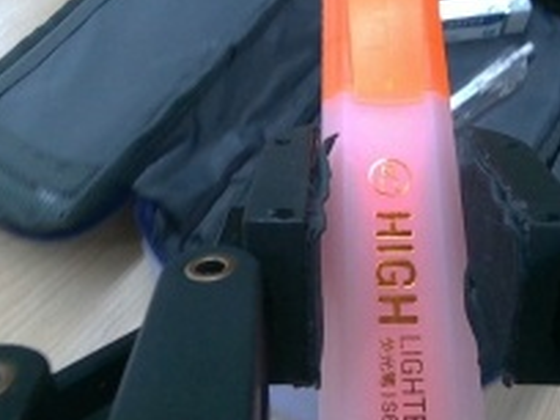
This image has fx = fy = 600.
- depth to the spot at (207, 26): 0.239 meters
- Distance (the spot at (413, 410), the spot at (270, 122)): 0.178 meters
- distance camera to the spot at (413, 410): 0.083 meters
- camera depth of the spot at (270, 122): 0.248 meters
- depth at the spot at (514, 251): 0.077 meters
- depth to the spot at (539, 330): 0.078 meters
- depth of the spot at (196, 9): 0.246 meters
